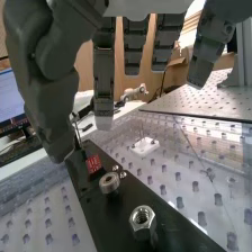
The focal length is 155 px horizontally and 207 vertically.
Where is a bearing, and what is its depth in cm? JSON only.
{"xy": [110, 182], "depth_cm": 16.6}
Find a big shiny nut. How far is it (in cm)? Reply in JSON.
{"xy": [142, 216], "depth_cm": 12.0}
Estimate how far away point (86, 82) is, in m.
2.455
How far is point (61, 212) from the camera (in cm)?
19.4
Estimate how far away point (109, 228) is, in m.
0.140
